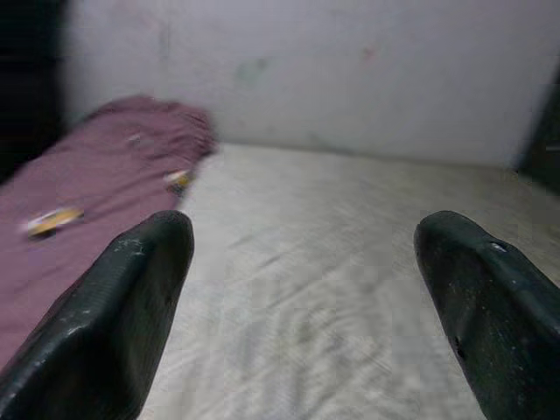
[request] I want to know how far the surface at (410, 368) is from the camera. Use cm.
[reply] That's 56.0 cm.
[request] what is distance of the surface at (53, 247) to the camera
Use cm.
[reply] I'd estimate 69.9 cm.
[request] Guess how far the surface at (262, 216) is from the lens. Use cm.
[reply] Depth: 92.2 cm.
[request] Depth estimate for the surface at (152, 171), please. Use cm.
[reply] I'd estimate 101.3 cm.
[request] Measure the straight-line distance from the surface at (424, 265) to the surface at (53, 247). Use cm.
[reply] That's roughly 77.6 cm.
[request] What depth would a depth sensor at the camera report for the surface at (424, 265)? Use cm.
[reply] 9.9 cm from the camera.
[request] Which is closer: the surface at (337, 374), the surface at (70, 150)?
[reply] It looks like the surface at (337, 374) is nearer.
